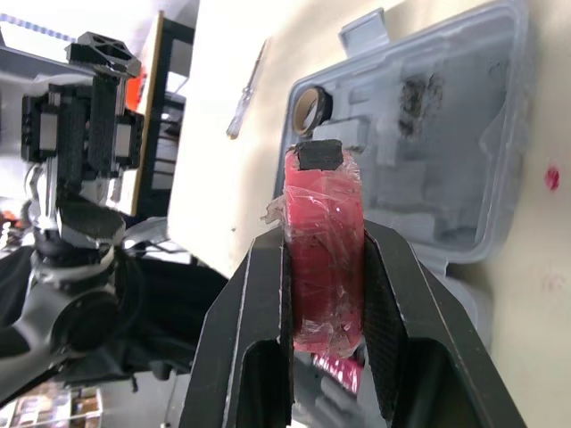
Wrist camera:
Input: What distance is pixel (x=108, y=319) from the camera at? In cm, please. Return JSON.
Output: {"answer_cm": 36.5}
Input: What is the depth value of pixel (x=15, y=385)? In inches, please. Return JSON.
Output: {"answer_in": 12.4}
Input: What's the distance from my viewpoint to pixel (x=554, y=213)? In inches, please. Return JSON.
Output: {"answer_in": 5.9}
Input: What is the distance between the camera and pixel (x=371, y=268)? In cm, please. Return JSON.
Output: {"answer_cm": 7.5}
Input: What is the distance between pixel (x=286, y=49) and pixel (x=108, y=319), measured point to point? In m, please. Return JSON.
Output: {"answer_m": 0.335}
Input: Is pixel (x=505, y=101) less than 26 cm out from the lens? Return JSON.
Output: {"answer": true}
